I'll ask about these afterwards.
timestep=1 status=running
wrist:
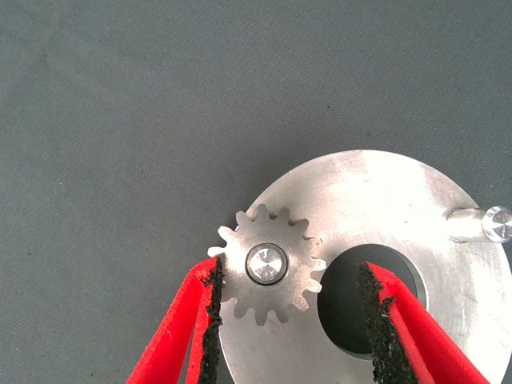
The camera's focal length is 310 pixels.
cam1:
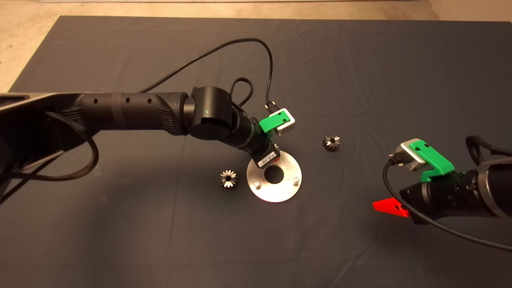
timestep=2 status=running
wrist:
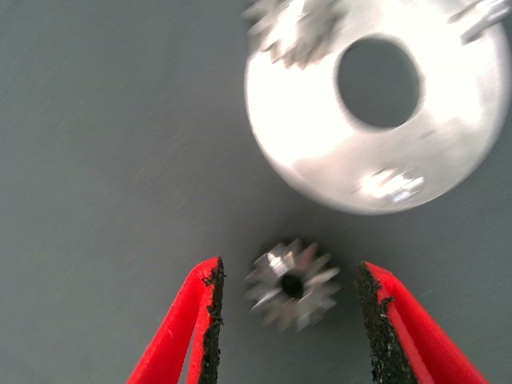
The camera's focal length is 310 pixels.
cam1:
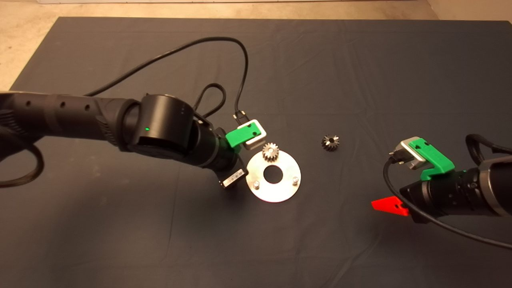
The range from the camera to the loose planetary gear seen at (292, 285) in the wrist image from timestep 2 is 0.17 m.
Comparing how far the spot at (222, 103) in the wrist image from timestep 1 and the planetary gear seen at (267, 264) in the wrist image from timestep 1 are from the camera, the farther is the spot at (222, 103) in the wrist image from timestep 1.
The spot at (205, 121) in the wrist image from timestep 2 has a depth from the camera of 0.17 m.
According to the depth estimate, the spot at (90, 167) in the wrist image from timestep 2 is 0.17 m from the camera.
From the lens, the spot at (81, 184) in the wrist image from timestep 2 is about 0.17 m away.
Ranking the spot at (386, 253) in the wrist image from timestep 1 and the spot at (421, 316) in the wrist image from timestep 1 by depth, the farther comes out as the spot at (386, 253) in the wrist image from timestep 1.
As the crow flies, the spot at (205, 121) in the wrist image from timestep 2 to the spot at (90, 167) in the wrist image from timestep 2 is 0.07 m.
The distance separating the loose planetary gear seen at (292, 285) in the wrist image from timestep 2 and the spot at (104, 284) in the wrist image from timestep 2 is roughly 0.10 m.
